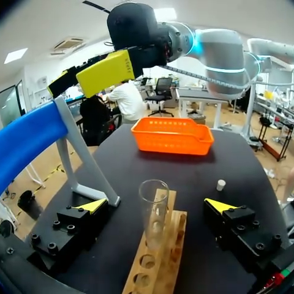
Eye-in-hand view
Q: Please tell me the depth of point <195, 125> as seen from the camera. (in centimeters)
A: 52.9 centimeters or so.
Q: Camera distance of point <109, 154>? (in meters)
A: Approximately 0.502 meters.
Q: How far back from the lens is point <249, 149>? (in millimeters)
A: It's about 456 millimeters away.
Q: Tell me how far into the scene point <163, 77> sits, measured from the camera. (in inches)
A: Somewhere near 175.2 inches.
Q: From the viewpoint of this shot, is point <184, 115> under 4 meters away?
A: Yes
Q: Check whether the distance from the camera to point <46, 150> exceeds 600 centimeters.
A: No
